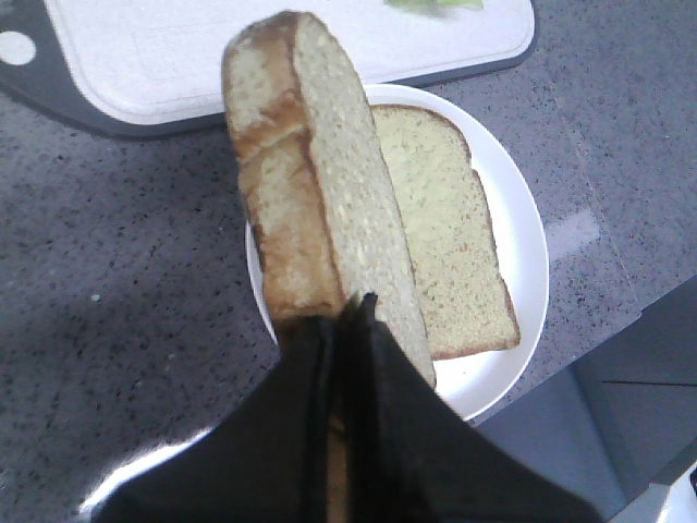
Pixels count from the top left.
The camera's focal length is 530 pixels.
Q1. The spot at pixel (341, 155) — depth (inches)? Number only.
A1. 5.5

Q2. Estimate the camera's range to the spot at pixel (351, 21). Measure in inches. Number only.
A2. 12.2

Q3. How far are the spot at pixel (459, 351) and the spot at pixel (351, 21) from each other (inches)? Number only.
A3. 7.7

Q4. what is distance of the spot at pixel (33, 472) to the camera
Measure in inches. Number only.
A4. 8.2

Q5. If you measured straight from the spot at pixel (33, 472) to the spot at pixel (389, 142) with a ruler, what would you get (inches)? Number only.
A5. 8.5

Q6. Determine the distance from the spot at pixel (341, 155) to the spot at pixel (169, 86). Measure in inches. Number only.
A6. 6.0

